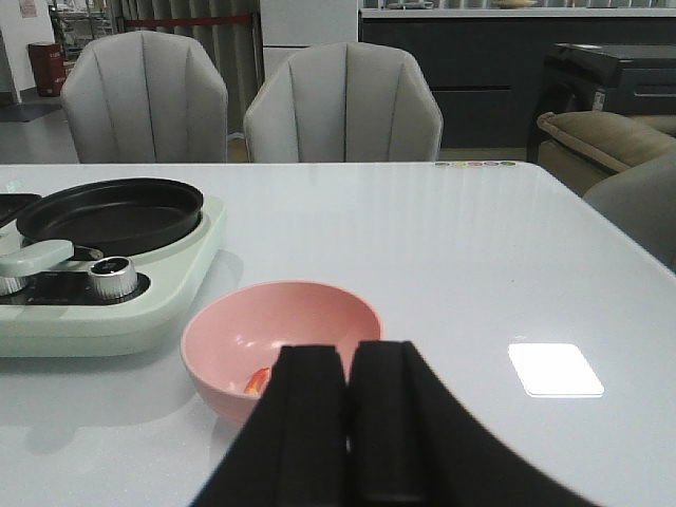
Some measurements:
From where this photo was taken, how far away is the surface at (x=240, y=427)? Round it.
34 centimeters

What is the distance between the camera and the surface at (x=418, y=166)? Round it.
89 centimeters

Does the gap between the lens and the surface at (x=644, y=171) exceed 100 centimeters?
nope

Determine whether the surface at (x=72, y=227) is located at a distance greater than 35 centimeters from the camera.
yep

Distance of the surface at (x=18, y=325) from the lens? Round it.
37 centimeters

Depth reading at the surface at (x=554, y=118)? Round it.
161 centimeters

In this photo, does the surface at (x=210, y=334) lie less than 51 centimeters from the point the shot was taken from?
yep

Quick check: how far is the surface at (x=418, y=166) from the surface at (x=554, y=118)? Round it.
93 centimeters

